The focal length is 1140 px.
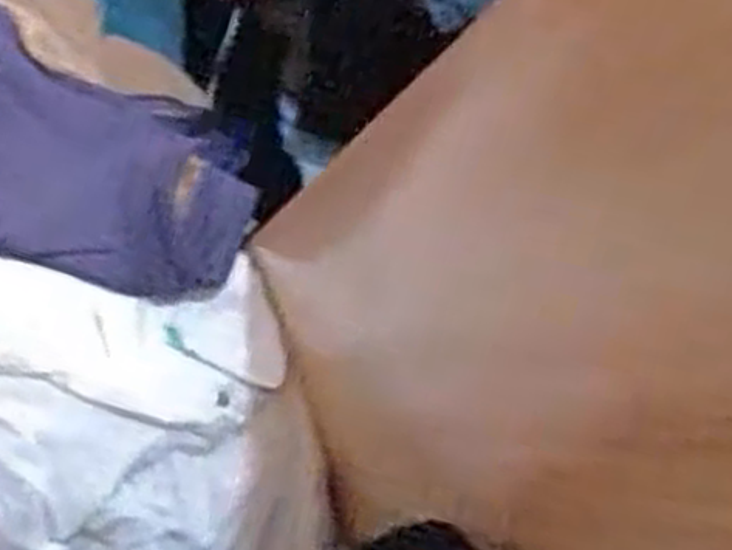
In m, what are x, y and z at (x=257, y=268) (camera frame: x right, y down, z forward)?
(-0.085, -0.004, 0.911)

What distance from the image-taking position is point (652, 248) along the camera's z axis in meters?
0.814

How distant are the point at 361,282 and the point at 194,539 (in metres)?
0.226

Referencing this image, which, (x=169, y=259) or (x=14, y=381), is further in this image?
(x=169, y=259)

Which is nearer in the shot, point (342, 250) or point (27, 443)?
point (27, 443)

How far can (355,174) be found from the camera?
2.870 feet

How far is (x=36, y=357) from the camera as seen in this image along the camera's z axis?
0.803 metres

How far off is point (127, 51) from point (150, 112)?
0.102 metres

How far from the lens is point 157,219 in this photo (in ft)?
2.909

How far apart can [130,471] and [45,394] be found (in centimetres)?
8.5

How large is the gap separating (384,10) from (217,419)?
1.307 feet

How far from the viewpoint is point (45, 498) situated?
0.815m

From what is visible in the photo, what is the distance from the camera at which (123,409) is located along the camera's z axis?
825 mm

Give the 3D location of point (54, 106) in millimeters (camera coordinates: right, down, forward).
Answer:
(-249, -136, 900)

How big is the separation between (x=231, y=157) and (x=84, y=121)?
0.125 m

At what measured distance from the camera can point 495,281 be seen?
0.851 meters

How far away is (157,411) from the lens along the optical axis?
0.831 m

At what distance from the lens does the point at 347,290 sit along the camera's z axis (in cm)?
89.1

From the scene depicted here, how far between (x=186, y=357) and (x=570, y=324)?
0.266 metres

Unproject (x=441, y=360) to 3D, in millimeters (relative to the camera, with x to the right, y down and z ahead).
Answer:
(50, 60, 872)

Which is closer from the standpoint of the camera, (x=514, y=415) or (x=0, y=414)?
(x=0, y=414)
